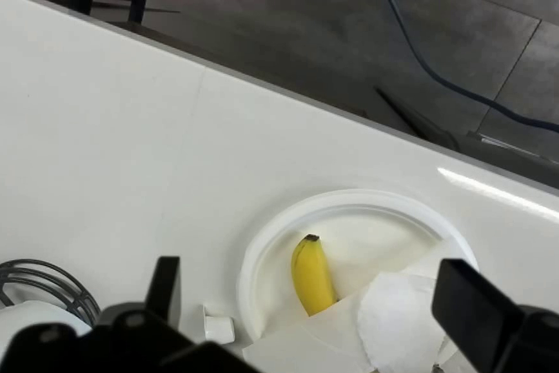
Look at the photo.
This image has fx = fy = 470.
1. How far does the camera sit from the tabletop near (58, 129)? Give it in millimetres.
466mm.
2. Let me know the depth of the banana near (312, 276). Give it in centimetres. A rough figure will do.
45cm.
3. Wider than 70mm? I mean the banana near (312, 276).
No.
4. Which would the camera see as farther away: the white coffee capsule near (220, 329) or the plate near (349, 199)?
The white coffee capsule.
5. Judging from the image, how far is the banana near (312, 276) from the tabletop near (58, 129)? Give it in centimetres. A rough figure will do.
28cm.
